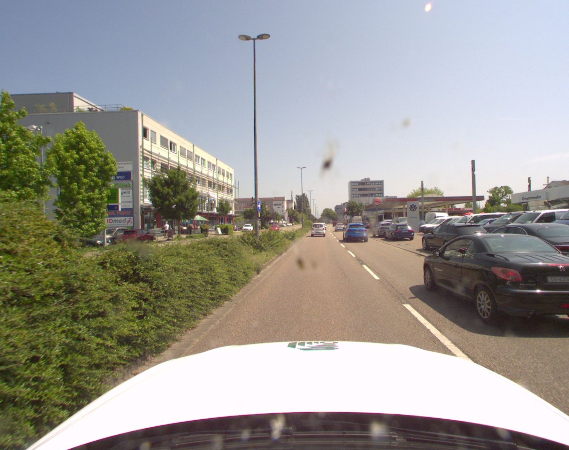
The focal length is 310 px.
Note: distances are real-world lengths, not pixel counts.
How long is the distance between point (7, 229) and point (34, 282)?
0.50m

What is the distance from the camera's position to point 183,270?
4.42 m

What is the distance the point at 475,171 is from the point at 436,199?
29081 mm

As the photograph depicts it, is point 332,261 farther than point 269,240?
No

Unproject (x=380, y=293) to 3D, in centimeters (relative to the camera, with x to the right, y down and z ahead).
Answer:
(218, 151, 678)

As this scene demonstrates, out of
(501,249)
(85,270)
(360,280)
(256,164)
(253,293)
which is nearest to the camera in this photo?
(85,270)

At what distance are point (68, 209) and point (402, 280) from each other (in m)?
7.62

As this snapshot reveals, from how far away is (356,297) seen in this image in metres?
6.48

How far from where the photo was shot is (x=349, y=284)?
25.6 ft

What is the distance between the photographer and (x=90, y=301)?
2731 millimetres

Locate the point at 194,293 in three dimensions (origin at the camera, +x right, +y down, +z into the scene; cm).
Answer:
(-129, 99, 465)

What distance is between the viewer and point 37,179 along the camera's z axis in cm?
1577

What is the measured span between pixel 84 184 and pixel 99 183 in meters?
0.80

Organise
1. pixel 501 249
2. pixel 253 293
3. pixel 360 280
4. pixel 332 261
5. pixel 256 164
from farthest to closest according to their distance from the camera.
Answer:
pixel 256 164, pixel 332 261, pixel 360 280, pixel 253 293, pixel 501 249

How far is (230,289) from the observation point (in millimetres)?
6676

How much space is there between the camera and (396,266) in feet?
35.7

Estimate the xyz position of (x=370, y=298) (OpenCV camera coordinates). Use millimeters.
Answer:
(1857, 1530, 6453)

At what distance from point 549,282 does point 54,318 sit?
16.6 ft

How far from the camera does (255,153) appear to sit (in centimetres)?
1453

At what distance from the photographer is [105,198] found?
2009 cm

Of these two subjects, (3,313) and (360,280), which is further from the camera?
(360,280)

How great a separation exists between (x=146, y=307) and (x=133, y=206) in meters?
35.9

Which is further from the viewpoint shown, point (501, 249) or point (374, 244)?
point (374, 244)
